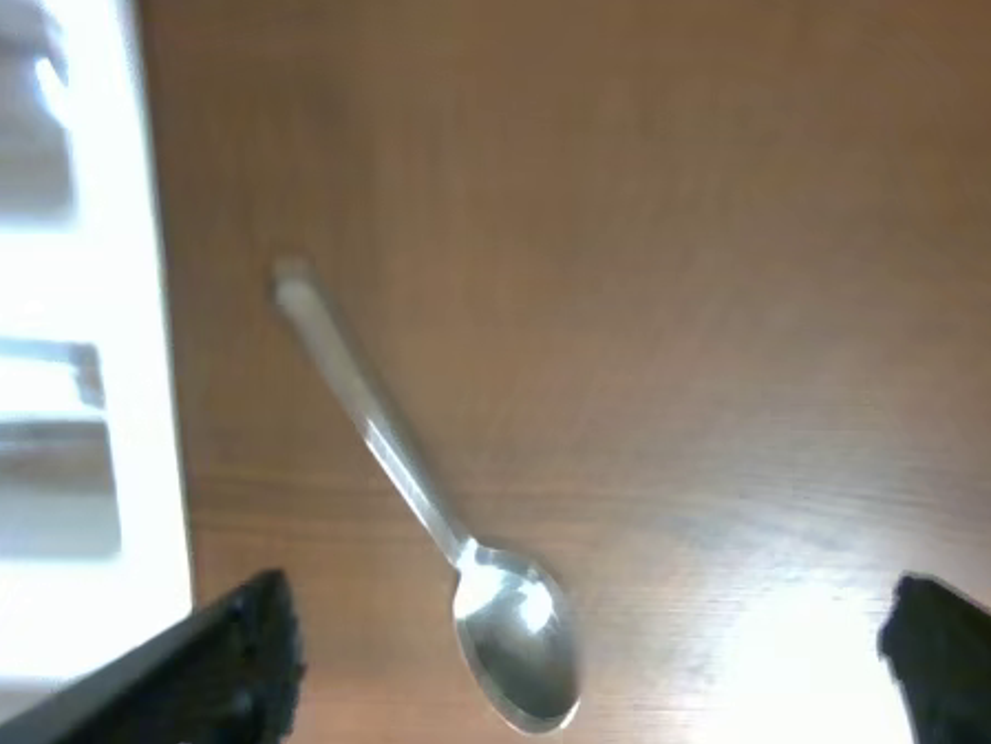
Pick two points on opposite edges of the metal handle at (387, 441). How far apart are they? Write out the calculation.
Actual span: about 13.1 cm
Edge pixels: (279, 263), (460, 561)
Span in the image = sqrt((460 - 279)^2 + (561 - 263)^2) = 349 px
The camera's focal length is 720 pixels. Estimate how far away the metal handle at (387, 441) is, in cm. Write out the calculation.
Depth = focal length * actual span / span in the image = 720 * 13.1 / 349 = 27.0 cm
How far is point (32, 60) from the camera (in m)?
0.235
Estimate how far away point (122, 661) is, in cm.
6.8
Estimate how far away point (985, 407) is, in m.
0.275
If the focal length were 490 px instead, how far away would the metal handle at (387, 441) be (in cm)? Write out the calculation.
Depth = focal length * actual span / span in the image = 490 * 13.1 / 349 = 18.4 cm
